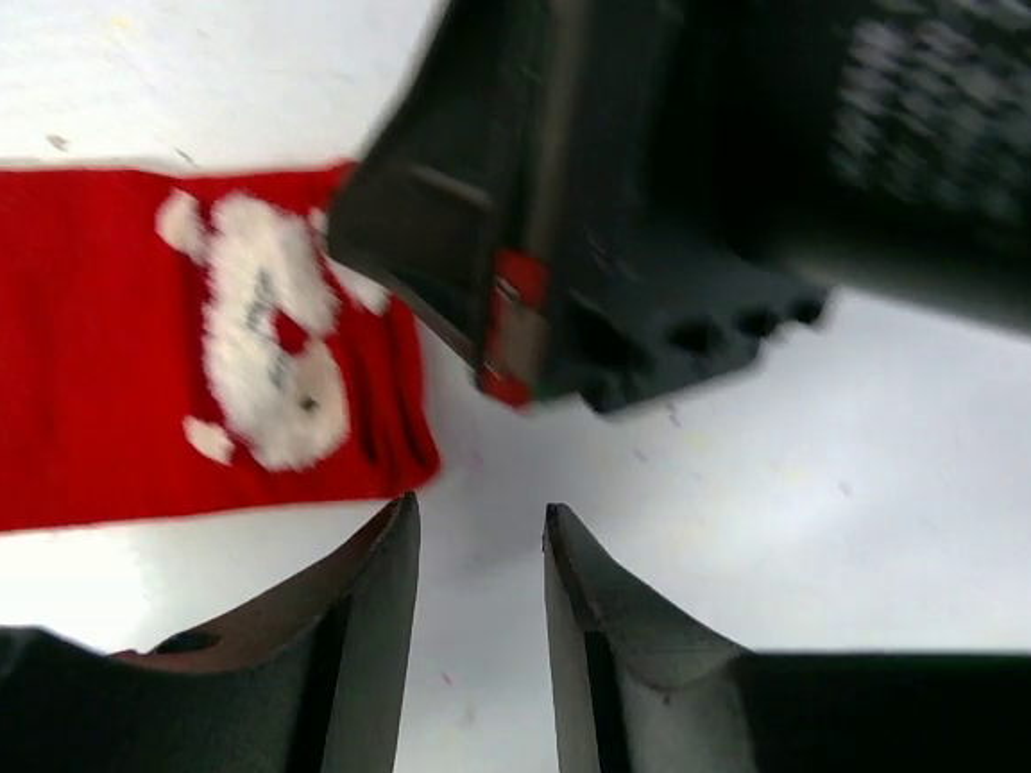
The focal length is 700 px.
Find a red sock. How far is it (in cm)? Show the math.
Pixel: (104, 398)
Edges: (185, 177), (188, 512)
Size in the image = sqrt((188 - 185)^2 + (512 - 177)^2) = 335 px
Real size ≈ 7.9 cm
Distance from the camera = focal length * real size / size in the image = 700 * 7.9 / 335 = 16.5 cm
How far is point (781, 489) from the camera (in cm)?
22.8
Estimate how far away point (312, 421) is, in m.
0.176
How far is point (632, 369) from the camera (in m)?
0.088
